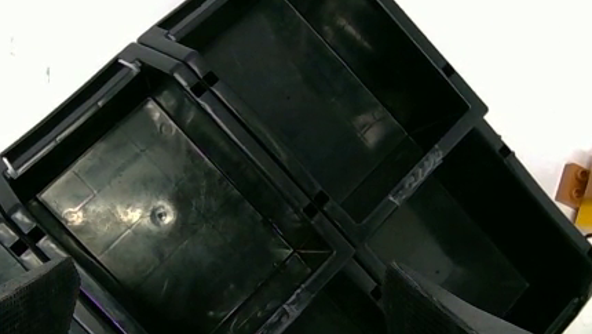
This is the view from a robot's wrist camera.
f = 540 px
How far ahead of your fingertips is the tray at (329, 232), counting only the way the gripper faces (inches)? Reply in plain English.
Along the tool axis, the tray at (329, 232) sits beyond the tool tip by 3.8 in.
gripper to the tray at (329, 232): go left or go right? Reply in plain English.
From the hand's current position, the tray at (329, 232) is to the right.
